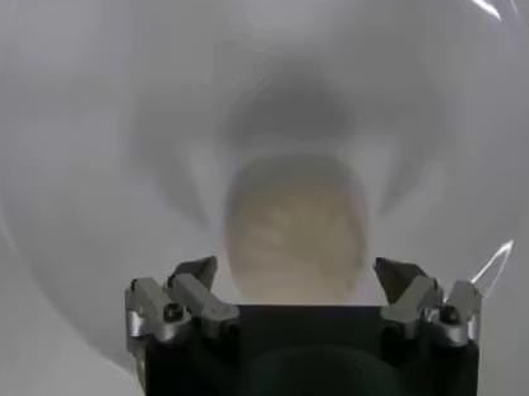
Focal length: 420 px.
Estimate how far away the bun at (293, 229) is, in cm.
25.7
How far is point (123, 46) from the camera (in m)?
0.245
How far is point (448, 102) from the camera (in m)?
0.265
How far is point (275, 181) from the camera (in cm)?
25.7
